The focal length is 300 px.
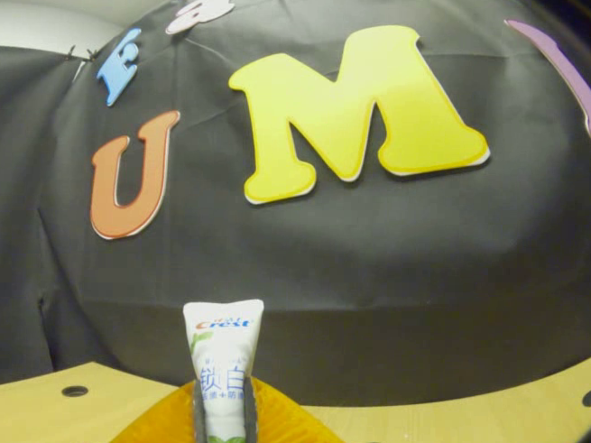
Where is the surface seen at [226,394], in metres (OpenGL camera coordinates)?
(-0.027, -0.088, -0.105)

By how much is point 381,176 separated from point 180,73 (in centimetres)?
51.3

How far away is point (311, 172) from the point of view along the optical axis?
0.386 m

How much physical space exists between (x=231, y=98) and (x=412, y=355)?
522 millimetres

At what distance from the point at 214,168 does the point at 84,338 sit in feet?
1.753

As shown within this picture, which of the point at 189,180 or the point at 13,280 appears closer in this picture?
the point at 189,180

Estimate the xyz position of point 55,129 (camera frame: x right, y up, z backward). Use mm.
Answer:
(-850, 439, -750)

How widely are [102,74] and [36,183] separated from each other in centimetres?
49.7

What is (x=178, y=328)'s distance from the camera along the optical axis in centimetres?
38.6

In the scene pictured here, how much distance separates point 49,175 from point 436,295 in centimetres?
108.9

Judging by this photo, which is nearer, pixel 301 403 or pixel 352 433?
pixel 352 433

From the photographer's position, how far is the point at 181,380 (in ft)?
1.231

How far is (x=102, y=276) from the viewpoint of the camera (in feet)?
1.559

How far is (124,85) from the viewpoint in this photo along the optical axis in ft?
2.083

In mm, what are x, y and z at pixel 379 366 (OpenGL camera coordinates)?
(112, -190, -299)

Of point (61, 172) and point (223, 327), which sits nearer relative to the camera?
point (223, 327)

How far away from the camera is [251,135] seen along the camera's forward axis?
43.5 cm

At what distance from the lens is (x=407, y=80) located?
1.175 ft

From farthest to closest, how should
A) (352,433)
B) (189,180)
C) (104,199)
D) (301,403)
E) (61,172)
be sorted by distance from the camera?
(61,172) > (104,199) > (189,180) > (301,403) > (352,433)

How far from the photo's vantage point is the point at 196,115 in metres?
0.487

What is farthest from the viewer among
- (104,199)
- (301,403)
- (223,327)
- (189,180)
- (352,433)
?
(104,199)

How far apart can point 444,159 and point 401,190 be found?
79 mm

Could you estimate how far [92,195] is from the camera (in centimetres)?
56.6
